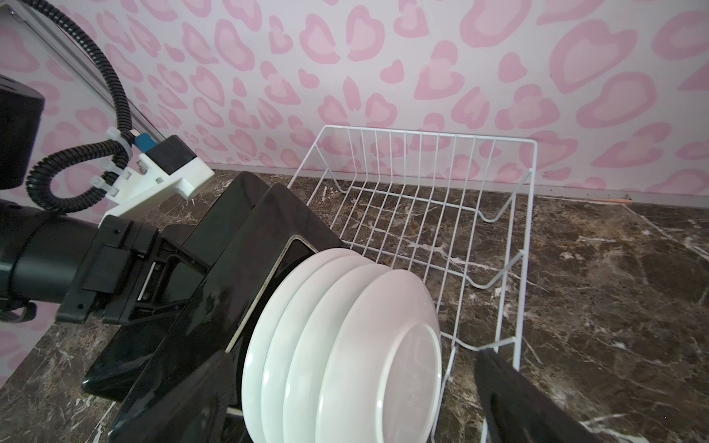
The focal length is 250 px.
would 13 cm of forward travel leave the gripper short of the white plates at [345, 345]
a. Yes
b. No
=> b
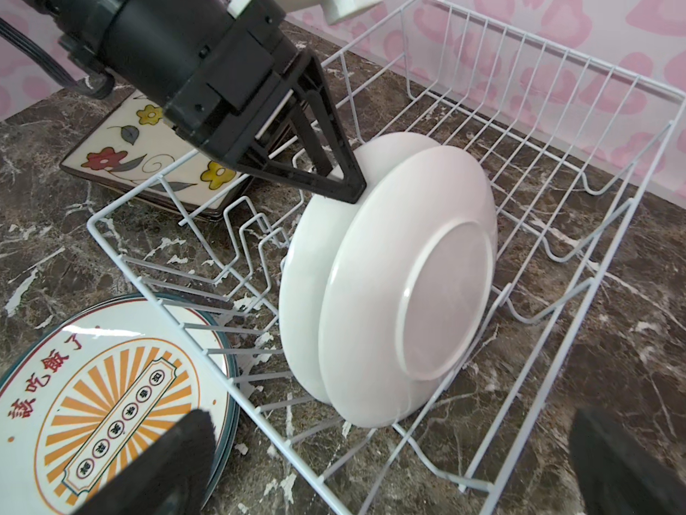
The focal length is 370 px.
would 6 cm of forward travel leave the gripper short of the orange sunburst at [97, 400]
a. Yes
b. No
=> a
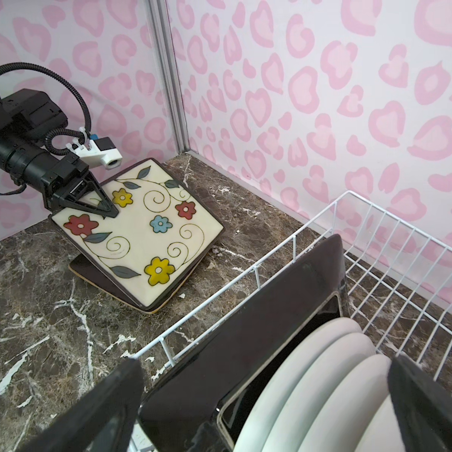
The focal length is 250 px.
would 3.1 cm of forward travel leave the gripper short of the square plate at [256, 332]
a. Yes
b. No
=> a
